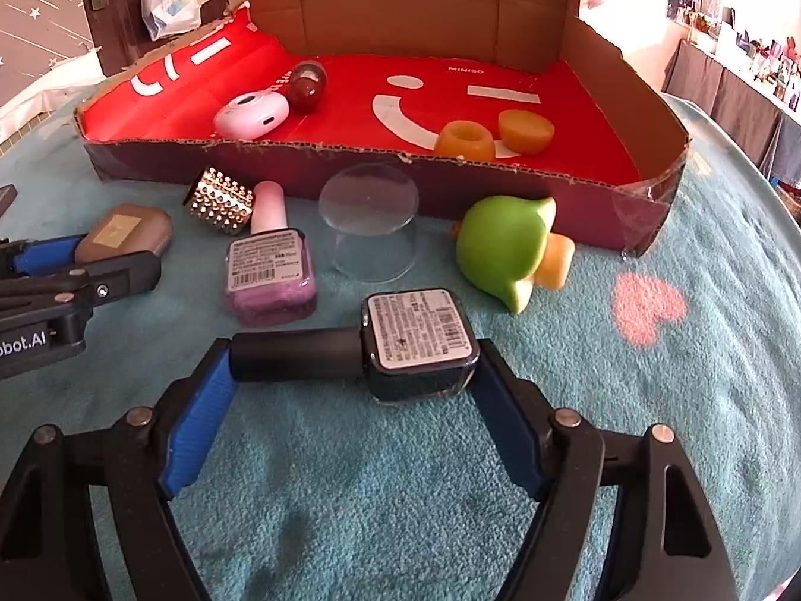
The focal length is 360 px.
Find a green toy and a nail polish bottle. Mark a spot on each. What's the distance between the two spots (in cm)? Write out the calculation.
Green toy: pixel (507, 250), depth: about 12.3 cm
Nail polish bottle: pixel (270, 280), depth: about 13.1 cm
Difference across the image: about 8.7 cm
Depth difference = 13.1 - 12.3 = 0.8 cm
Total distance = sqrt(difference across the image^2 + depth difference^2) = sqrt(8.7^2 + 0.8^2) = 8.7 cm
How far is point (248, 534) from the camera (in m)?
0.083
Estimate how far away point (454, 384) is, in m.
0.103
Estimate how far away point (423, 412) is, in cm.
11.1
